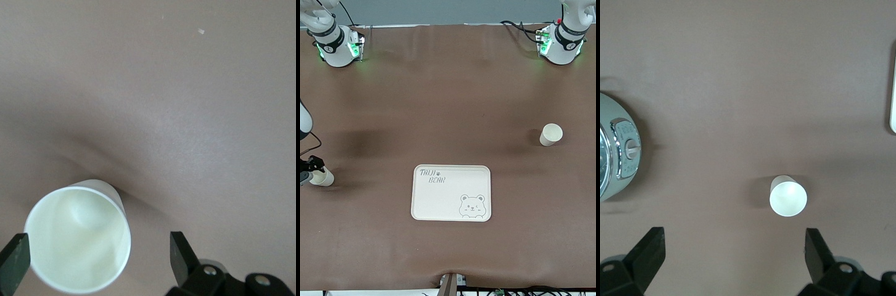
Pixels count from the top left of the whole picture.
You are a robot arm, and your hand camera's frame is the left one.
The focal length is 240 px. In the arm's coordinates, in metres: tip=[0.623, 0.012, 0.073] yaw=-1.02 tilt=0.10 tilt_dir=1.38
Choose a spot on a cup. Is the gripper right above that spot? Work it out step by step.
Cup: pixel (80, 243)
Going straight down, the gripper lands at: (109, 206)
Gap right in the image ≈ -0.024 m
Gap up in the image ≈ -0.025 m
Image right, in the arm's axes = (cos(yaw), sin(yaw)) = (cos(-1.02), sin(-1.02)) = (0.523, -0.852)
Image up, in the arm's axes = (-sin(yaw), cos(yaw)) = (0.852, 0.523)
Move = gap right · image right + gap up · image up = -0.024 · (0.523, -0.852) + (-0.025) · (0.852, 0.523) = (-0.034, 0.007) m
Goal = tip + move = (0.623, 0.012) + (-0.034, 0.007) = (0.589, 0.019) m
Distance to move = √((-0.034)² + 0.007²) = 0.035 m
Lined up (within 0.02 m)? 0.035 ≥ 0.02, so no
